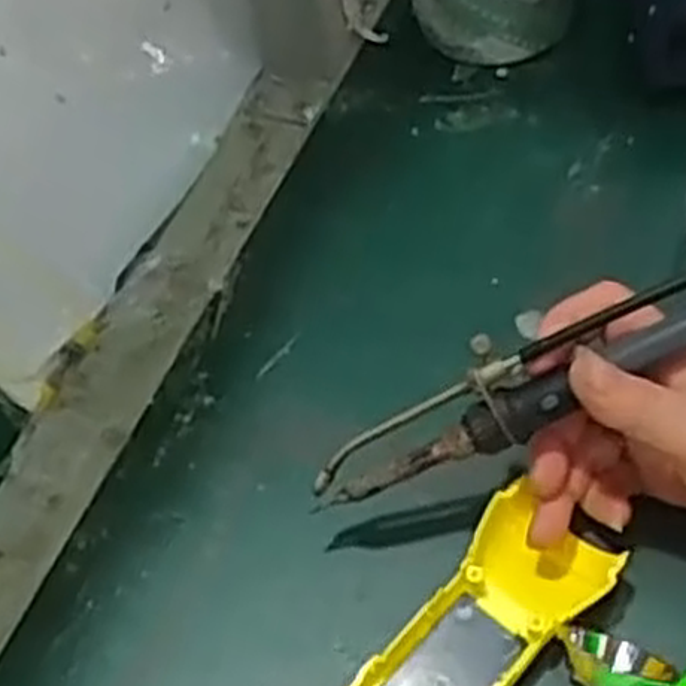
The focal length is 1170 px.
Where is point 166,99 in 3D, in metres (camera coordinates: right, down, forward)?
(-0.089, -0.124, 0.601)

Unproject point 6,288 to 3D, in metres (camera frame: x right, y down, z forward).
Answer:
(-0.145, -0.024, 0.518)

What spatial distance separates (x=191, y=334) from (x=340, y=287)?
0.07 metres

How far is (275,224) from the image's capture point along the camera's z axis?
546 millimetres

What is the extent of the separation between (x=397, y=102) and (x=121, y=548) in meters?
0.26

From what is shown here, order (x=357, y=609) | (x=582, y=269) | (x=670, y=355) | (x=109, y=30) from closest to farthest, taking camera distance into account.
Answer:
1. (x=670, y=355)
2. (x=357, y=609)
3. (x=582, y=269)
4. (x=109, y=30)

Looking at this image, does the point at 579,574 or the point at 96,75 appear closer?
the point at 579,574

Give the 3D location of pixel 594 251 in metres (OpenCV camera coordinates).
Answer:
(0.115, -0.042, 0.530)

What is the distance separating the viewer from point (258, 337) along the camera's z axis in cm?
52.1

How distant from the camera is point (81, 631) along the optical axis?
1.484 feet

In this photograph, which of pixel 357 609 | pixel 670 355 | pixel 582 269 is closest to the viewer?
pixel 670 355

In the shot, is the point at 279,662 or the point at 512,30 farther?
the point at 512,30

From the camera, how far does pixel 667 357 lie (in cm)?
39.9

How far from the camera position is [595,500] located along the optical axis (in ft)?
1.42

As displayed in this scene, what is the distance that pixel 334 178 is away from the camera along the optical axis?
0.56 metres

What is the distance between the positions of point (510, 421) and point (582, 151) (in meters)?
0.19

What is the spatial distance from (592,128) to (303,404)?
0.656ft

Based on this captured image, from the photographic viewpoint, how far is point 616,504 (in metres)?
0.43

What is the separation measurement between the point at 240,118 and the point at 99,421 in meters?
0.18

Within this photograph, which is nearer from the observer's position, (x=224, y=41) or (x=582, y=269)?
(x=582, y=269)

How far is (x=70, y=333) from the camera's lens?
529 millimetres

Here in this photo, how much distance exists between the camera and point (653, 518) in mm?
443

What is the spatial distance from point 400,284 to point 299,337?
0.171 ft
